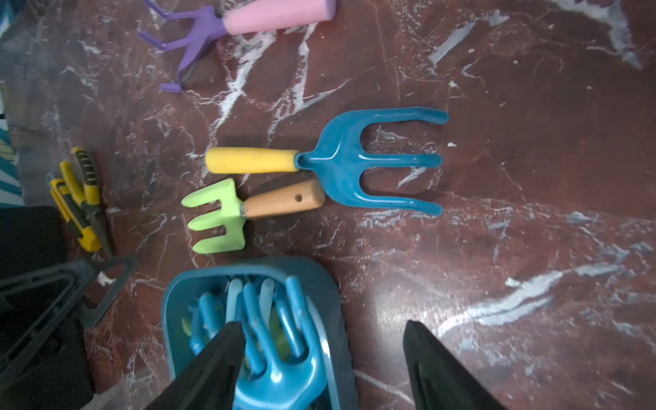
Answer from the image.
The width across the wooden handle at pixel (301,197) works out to 2 centimeters.
